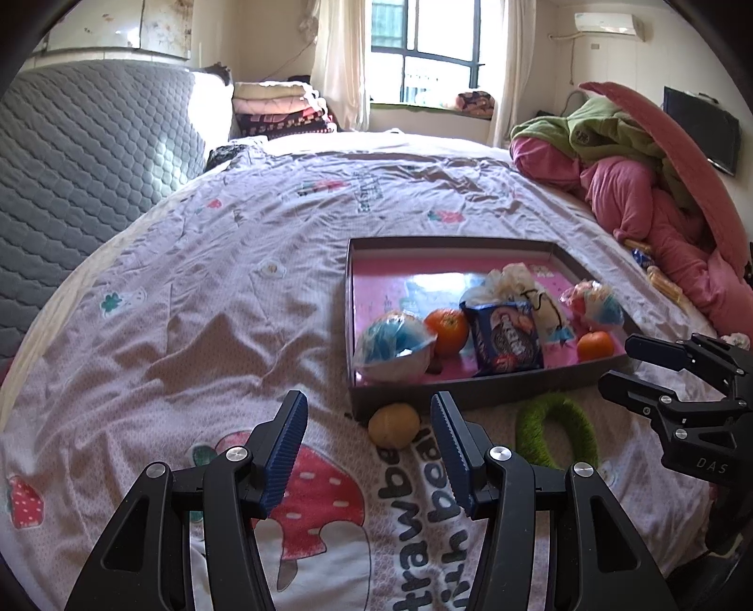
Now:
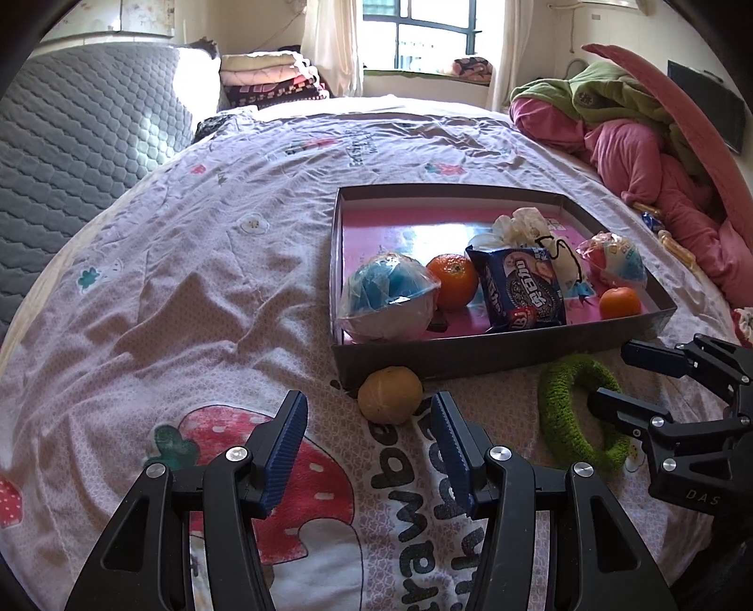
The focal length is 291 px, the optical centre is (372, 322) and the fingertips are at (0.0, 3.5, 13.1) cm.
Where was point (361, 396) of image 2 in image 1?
[371, 426]
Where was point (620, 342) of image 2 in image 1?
[595, 379]
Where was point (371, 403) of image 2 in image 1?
[379, 432]
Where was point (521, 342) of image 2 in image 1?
[503, 384]
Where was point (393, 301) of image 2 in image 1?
[399, 354]
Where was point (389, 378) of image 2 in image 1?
[393, 412]
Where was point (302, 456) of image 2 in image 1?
[323, 471]
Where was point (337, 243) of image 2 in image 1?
[349, 292]
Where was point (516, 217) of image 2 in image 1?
[505, 272]
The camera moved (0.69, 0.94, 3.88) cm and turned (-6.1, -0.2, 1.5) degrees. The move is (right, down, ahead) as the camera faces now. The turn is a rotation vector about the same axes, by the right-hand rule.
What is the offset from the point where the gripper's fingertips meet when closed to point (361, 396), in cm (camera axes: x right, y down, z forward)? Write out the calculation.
In image 1: (371, 426)
Lens distortion: small
Without the rotation = (371, 426) rotated by (6.1, 0.2, -1.5) degrees = (374, 392)
Disparity in x = 374 − 361 = 13 px
Pixels from centre = 374 − 372 = 2 px
Depth = (focal length × move right − pixels from centre × move ahead) / disparity = (291 × 0.69 − 2 × 3.88) / 13 = (200.79 − 7.76) / 13 = 193.03 / 13 = 14.8 cm
Right of the camera = (x − centre x) × depth / focal length = (361 − 372) × 14.8 / 291 = -0.6 cm
Down from the camera = (y − centre y) × depth / focal length = (396 − 322) × 14.8 / 291 = 3.8 cm
Offset = (right, down, depth) − fingertips = (-0.6, 3.8, 14.8) − (0.0, 3.5, 13.1) = (-0.6, 0.3, 1.7) cm
Between the fingers? no
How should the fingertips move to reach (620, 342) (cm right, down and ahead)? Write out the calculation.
In image 1: (595, 379)
Lens distortion: too large to triangulate
Estimated depth ≈ 16.7 cm
Right of the camera ≈ 19.6 cm
Down from the camera ≈ 1.6 cm
Offset = (right, down, depth) − fingertips = (19.6, 1.6, 16.7) − (0.0, 3.5, 13.1) = (19.6, -1.9, 3.6) cm
Between the fingers? no
